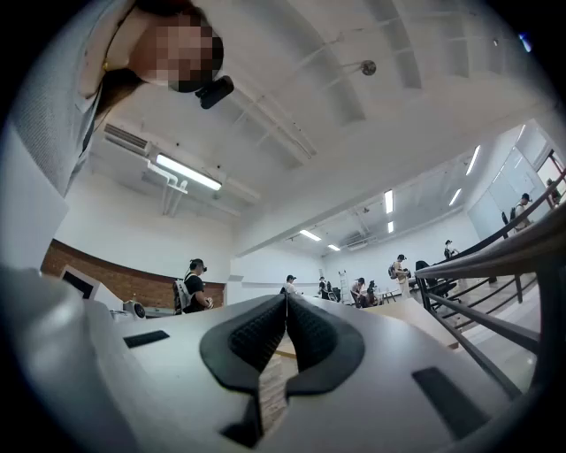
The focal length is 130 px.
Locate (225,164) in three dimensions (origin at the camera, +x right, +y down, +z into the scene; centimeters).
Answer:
(-128.4, -137.3, 258.0)

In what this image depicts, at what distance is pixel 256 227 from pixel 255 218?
0.889 feet

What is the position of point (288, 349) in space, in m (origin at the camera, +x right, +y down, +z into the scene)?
(0.017, 0.671, 0.590)

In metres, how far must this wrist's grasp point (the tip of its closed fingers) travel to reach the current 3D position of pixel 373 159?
2.380

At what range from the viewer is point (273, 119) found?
1.854m

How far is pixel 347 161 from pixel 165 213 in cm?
410.9

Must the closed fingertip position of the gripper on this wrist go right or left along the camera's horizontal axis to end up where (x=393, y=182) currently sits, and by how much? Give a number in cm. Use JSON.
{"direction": "right", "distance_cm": 154.9}

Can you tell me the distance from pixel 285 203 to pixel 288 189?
0.308m

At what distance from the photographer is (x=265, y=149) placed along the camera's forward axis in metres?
2.418

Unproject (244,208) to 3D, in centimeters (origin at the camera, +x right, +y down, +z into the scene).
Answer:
(-120.4, -57.1, 379.7)

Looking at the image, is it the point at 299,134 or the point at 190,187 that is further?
the point at 190,187

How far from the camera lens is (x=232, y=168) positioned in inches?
101.75

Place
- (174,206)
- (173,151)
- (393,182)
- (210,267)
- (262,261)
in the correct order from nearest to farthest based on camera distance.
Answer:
(393,182) < (173,151) < (174,206) < (210,267) < (262,261)

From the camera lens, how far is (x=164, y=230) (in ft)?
8.485

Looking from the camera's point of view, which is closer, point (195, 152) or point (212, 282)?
point (195, 152)

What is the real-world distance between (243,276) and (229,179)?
8.567 ft

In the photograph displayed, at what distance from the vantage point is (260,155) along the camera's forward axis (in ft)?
8.300

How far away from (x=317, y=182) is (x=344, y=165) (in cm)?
57.2

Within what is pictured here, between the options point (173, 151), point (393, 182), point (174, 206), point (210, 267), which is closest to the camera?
point (393, 182)

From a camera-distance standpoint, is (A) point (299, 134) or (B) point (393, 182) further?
(A) point (299, 134)

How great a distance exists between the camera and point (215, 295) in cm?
289.8

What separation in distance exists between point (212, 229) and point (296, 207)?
8.352 ft

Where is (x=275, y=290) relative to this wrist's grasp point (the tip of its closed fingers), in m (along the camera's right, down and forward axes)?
(-0.348, 2.147, 4.314)

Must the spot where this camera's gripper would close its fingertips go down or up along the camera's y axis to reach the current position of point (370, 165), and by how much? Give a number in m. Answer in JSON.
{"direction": "up", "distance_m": 1.016}

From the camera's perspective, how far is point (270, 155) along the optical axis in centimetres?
254.8

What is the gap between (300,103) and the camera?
5.734ft

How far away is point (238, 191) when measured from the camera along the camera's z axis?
303.3 centimetres
